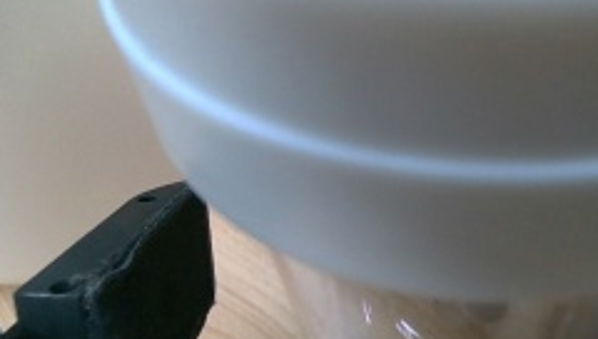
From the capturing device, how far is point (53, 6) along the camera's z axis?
0.119 m

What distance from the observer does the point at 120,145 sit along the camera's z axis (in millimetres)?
149

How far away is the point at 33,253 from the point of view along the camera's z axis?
0.153m

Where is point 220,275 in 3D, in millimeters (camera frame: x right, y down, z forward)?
(-21, 30, 155)

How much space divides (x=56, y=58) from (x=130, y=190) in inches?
1.63

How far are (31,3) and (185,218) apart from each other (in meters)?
0.061

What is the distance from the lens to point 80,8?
0.123 m

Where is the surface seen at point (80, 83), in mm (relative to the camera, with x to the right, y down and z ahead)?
(-49, -19, 133)

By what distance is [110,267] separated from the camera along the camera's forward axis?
0.230ft

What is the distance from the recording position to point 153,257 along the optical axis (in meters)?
0.077

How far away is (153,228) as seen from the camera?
0.078 meters

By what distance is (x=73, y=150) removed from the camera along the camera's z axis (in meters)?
0.140

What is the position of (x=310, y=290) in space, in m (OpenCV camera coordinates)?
(0.003, 0.031, 0.140)

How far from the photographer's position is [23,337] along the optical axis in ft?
0.223

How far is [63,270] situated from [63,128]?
0.073 m
